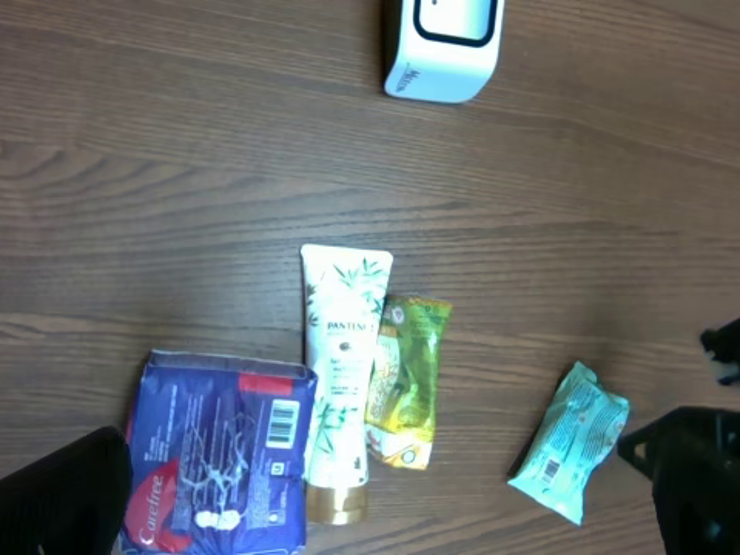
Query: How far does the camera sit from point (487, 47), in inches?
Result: About 16.2 inches.
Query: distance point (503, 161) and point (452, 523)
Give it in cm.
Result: About 33.8 centimetres.
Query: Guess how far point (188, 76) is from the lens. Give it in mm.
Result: About 408 millimetres.
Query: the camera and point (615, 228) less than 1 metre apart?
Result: Yes.
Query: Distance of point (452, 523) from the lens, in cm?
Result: About 43.9 centimetres.
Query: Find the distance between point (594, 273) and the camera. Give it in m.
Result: About 0.501 metres.
